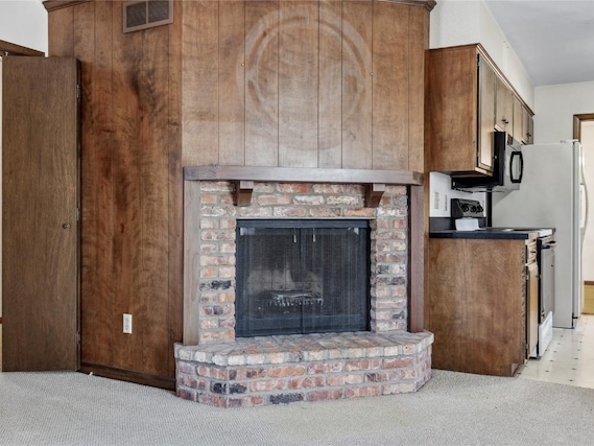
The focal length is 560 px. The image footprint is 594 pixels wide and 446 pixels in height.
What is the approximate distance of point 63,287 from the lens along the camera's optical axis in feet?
11.5

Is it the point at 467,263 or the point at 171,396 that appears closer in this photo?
the point at 171,396

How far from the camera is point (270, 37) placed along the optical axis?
3.16 meters

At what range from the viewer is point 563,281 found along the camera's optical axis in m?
5.03

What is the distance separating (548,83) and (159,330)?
16.9 feet

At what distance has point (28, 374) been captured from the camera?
3.48 meters

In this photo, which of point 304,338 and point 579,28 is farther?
point 579,28

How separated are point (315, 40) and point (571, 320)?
347cm

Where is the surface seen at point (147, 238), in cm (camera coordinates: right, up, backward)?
(-86, -9, -324)

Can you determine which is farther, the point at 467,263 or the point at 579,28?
the point at 579,28

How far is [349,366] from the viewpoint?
10.00 ft

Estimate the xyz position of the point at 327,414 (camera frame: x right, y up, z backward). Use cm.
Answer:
(15, -94, -277)

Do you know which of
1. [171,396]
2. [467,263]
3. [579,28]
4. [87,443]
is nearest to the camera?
[87,443]

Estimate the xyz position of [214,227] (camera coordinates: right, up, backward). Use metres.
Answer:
(-0.46, -0.02, -3.12)

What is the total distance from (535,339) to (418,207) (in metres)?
1.31

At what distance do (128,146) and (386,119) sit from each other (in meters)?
1.54

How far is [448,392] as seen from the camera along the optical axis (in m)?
3.13

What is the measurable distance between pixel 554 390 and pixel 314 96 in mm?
2161

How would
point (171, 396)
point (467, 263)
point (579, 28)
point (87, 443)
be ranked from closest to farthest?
1. point (87, 443)
2. point (171, 396)
3. point (467, 263)
4. point (579, 28)

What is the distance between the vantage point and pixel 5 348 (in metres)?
3.54

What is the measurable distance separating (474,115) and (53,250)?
9.18 ft

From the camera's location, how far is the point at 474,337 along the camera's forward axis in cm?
357

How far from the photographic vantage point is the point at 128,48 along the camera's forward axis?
3315 millimetres
